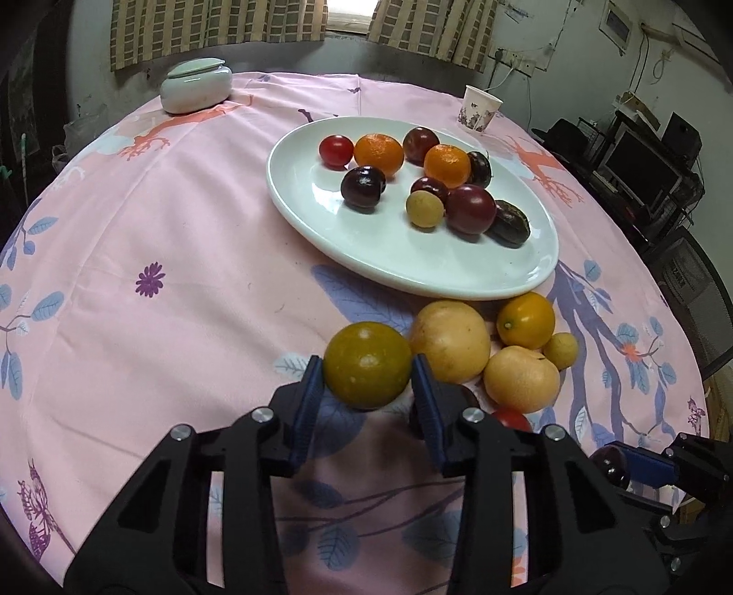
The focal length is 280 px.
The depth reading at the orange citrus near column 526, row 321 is 14.3 cm.
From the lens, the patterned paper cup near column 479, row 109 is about 38.5 cm away.
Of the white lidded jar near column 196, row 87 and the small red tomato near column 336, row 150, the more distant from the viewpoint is the white lidded jar.
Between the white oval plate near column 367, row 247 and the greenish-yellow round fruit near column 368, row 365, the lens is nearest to the greenish-yellow round fruit.
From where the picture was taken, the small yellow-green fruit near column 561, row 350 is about 14.8 cm away.
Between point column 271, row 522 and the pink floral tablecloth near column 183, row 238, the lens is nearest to point column 271, row 522.
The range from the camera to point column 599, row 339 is 18.1 cm.
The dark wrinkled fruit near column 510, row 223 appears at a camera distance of 20.7 cm.
